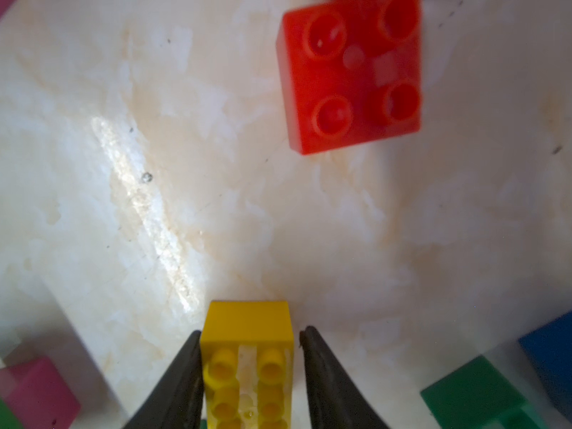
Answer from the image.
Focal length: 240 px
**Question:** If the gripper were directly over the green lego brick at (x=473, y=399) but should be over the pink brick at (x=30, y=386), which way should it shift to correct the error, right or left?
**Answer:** left

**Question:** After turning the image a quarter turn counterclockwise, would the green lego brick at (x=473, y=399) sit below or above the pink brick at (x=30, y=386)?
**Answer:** above

